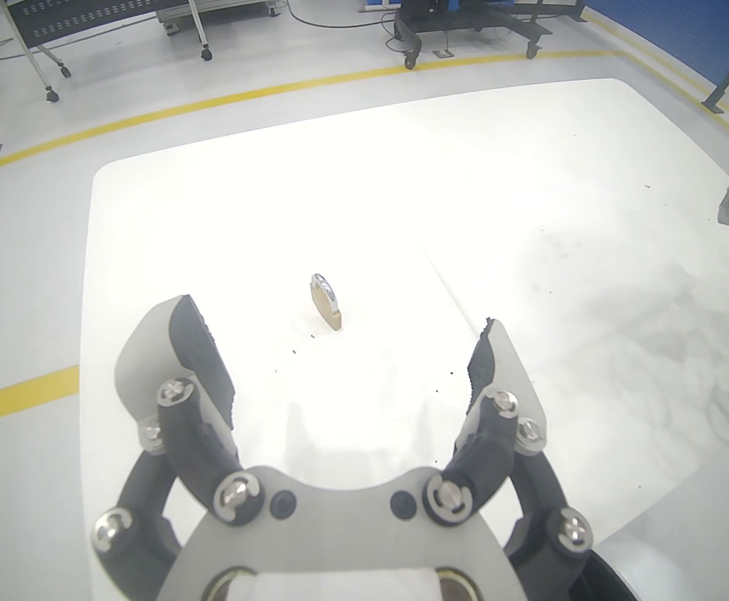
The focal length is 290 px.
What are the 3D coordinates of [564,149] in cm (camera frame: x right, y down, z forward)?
(30.8, -23.2, 44.8)

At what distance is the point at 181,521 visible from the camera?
21.1cm

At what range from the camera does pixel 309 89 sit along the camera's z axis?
5.946 ft

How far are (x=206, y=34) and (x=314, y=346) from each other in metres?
3.179

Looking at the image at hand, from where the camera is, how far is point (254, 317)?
0.297 meters

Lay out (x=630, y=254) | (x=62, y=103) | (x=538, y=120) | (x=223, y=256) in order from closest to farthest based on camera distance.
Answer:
(x=223, y=256), (x=630, y=254), (x=538, y=120), (x=62, y=103)

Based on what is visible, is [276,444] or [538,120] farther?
[538,120]

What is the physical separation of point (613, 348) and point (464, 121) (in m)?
0.385

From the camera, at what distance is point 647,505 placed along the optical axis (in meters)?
0.242

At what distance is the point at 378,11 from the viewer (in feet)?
8.194

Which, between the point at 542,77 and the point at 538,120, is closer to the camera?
the point at 538,120

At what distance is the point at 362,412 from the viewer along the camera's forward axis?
0.858 feet

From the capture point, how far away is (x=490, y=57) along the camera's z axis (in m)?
2.110

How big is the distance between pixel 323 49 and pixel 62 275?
7.399 feet

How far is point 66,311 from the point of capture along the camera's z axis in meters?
0.992

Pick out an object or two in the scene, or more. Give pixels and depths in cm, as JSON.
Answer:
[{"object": "padlock", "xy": [326, 303], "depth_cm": 26.5}, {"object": "table", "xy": [516, 168], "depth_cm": 41.9}]

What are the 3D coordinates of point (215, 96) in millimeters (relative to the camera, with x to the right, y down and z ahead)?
(-943, -1295, 1742)

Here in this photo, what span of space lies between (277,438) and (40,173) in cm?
217.2
